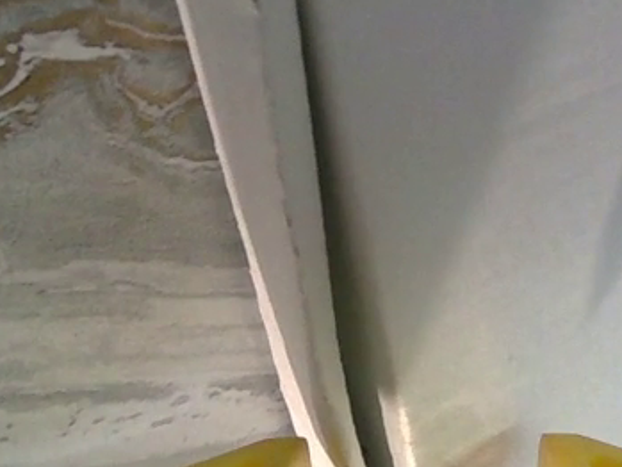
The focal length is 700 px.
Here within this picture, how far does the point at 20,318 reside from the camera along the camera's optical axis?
0.095 m

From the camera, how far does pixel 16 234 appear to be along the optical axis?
0.298 feet

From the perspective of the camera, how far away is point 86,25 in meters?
0.085

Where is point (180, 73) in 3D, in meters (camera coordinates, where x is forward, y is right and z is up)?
(0.092, -0.016, 0.020)

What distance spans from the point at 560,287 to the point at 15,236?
91 mm

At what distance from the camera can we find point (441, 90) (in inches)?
3.81

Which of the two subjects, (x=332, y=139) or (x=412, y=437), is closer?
(x=332, y=139)

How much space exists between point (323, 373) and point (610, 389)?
0.273 feet

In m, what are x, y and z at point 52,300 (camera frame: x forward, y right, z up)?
(0.096, -0.033, -0.009)

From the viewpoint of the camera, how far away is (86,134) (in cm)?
9.0

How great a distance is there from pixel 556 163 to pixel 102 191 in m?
0.071

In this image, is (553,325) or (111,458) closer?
(111,458)

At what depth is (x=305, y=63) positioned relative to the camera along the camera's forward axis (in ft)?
0.280

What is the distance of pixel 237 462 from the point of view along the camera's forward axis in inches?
3.32

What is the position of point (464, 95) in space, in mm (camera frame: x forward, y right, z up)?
(99, 22, 20)

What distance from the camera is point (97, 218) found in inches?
3.72

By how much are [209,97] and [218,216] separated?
0.060 feet

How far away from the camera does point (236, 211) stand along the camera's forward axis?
10.1 centimetres

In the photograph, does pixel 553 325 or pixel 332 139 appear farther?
pixel 553 325
